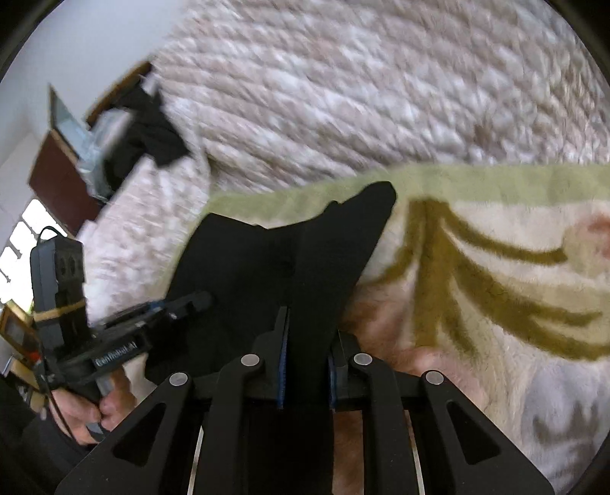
Operator: What's the depth of the surface at x=204, y=91 in this frame? [millimetres] Number only.
Robot: 310
Operator: What's the camera's distance to the surface at x=418, y=261? [millimetres] Number only.
Robot: 167
Operator: Between the surface at x=236, y=176 and the surface at x=324, y=88, which is further from where the shot was taken?
Robot: surface at x=236, y=176
